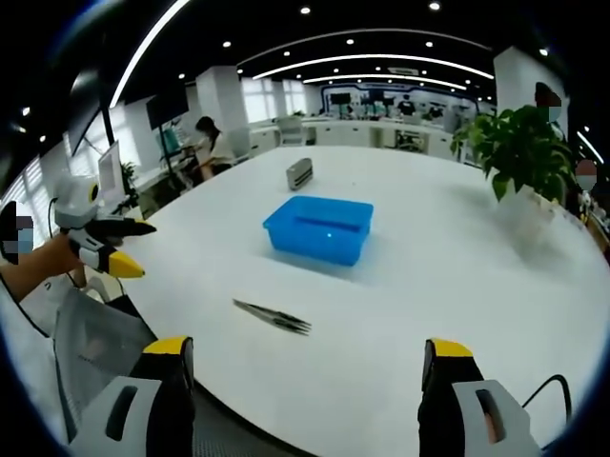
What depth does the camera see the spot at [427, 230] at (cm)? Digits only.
35.5
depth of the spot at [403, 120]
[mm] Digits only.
3316
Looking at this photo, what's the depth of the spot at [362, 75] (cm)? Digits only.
407.8
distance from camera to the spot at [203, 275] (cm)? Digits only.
32.5
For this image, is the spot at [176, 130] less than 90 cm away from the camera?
no
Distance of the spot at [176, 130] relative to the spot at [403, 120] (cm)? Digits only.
409.9
